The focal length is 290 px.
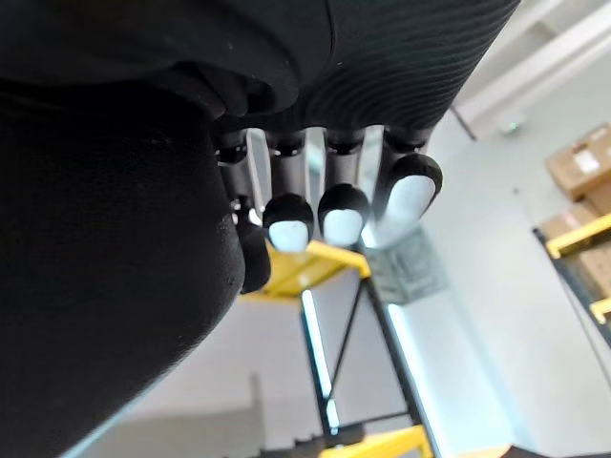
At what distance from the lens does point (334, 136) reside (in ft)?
0.35

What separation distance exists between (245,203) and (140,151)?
65mm

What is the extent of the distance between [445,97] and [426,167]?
2.4 cm

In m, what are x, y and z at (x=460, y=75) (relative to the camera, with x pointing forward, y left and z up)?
(0.068, -0.038, 0.039)

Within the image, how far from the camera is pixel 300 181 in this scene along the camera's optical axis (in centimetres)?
12.0

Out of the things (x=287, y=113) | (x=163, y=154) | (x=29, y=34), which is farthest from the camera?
(x=287, y=113)

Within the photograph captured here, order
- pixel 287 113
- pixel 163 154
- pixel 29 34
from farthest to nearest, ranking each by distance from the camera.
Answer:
pixel 287 113 → pixel 163 154 → pixel 29 34

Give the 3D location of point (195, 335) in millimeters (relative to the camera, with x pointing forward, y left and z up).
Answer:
(64, 23, -20)

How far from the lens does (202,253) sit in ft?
0.21

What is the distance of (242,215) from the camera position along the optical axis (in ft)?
0.38

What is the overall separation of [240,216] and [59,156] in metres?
0.07

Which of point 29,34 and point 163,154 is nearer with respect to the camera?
point 29,34

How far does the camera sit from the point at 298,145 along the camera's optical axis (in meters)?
0.11

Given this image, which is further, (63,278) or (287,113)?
(287,113)

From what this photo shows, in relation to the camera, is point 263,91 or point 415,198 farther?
point 415,198

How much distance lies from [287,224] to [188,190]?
5.7 centimetres

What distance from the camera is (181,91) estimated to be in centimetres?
5.7

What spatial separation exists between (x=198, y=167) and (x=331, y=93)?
4.0 centimetres

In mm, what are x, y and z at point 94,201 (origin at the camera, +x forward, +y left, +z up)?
(49, 34, 7)

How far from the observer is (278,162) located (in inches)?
4.48

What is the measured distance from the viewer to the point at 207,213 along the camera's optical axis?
0.07 meters

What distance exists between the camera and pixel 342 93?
0.08 metres

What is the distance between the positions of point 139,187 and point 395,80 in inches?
2.46
